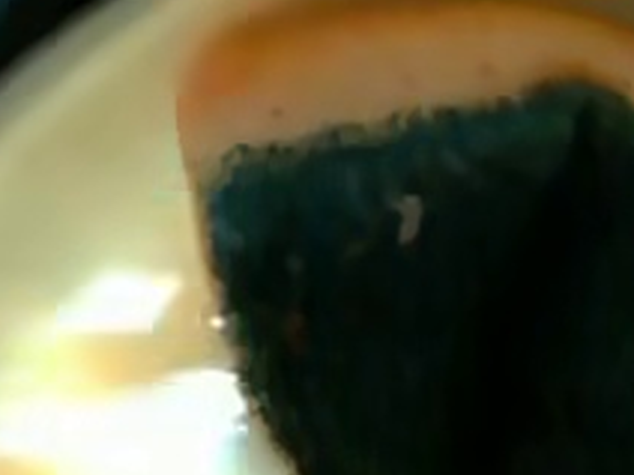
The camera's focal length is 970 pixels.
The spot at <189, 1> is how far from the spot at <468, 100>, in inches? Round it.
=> 1
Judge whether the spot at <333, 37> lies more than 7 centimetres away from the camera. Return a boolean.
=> true
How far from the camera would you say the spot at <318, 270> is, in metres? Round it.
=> 0.09
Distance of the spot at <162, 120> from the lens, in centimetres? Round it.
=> 10
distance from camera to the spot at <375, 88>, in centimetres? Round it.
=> 9
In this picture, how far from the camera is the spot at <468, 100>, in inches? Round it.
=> 3
